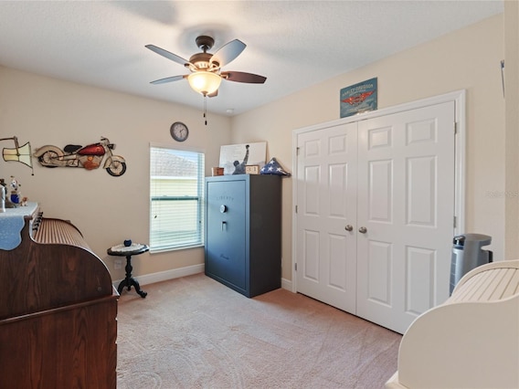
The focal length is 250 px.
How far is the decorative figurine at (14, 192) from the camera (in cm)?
168.3
